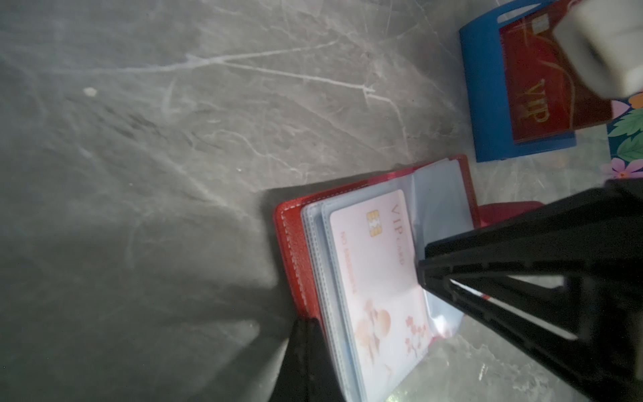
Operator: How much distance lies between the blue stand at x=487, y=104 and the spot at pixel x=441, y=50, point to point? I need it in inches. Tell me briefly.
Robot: Roughly 2.1in.
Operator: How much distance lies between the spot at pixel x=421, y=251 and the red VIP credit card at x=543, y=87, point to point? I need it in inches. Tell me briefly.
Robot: Roughly 6.1in.
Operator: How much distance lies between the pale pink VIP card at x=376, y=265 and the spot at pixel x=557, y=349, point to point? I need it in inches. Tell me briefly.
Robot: Roughly 2.8in.
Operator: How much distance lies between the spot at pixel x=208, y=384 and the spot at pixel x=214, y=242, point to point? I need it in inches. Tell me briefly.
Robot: Roughly 2.0in.
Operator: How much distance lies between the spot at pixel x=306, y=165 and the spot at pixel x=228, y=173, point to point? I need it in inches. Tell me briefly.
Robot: Roughly 1.5in.
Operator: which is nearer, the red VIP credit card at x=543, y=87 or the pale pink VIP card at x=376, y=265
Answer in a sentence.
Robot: The pale pink VIP card is nearer the lens.
